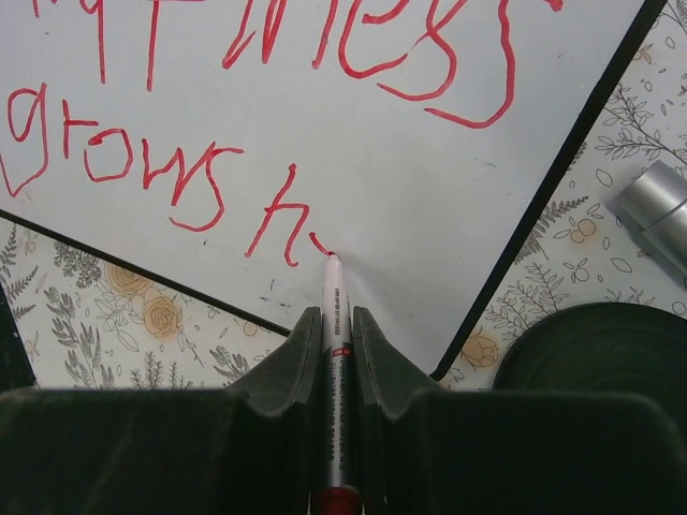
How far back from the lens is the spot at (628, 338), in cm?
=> Its depth is about 19.3 centimeters.
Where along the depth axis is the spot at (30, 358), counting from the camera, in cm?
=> Close to 30.3 centimeters.
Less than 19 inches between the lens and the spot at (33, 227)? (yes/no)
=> Yes
